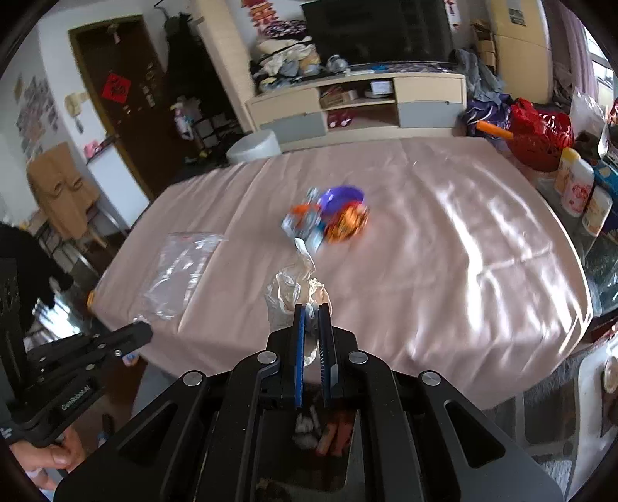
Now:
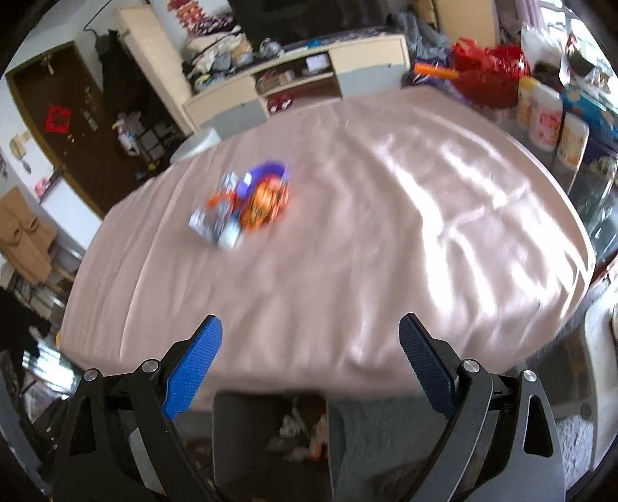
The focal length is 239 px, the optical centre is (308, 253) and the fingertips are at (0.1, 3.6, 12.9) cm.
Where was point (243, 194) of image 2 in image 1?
[328, 209]
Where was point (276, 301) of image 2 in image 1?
[353, 304]
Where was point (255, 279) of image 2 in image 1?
[336, 283]
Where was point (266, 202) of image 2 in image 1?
[351, 222]
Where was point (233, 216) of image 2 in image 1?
[319, 227]
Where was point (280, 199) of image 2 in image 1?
[362, 222]
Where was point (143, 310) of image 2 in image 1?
[212, 291]
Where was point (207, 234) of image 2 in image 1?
[294, 238]
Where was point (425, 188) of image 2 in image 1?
[473, 236]
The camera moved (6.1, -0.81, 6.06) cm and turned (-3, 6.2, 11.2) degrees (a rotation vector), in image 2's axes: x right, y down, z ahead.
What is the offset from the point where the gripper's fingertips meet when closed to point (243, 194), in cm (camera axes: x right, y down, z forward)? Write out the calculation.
Same point in image 1: (328, 209)
Lens distortion: too large to triangulate
Depth by eye ≈ 32.5 cm
Right of the camera ≈ -9.3 cm
Down from the camera ≈ -8.6 cm
Offset = (right, down, depth) − fingertips = (-9.3, -8.6, 32.5) − (0.1, 3.6, 12.9) = (-9.4, -12.2, 19.6) cm
Would the fingertips close on that exact spot? no
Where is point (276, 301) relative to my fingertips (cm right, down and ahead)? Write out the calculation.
Same point in image 1: (353, 304)
Lens distortion: small
Corrected for the turn = (353, 304) rotated by (3, -6.2, -11.2) degrees = (334, 283)
Shift in x = 334 − 276 = 58 px
Pixels from centre = 334 − 308 = 26 px
Depth = (focal length × move right − pixels from centre × move ahead) / shift = (239 × 6.1 − 26 × 6.06) / 58 = (1457.9 − 157.56) / 58 = 1300.34 / 58 = 22.4 cm
Right of the camera = (x − centre x) × depth / focal length = (276 − 308) × 22.4 / 239 = -3.0 cm
Down from the camera = (y − centre y) × depth / focal length = (301 − 253) × 22.4 / 239 = 4.5 cm
Offset = (right, down, depth) − fingertips = (-3.0, 4.5, 22.4) − (0.1, 3.6, 12.9) = (-3.1, 0.9, 9.5) cm
Would the fingertips close on that exact spot? no
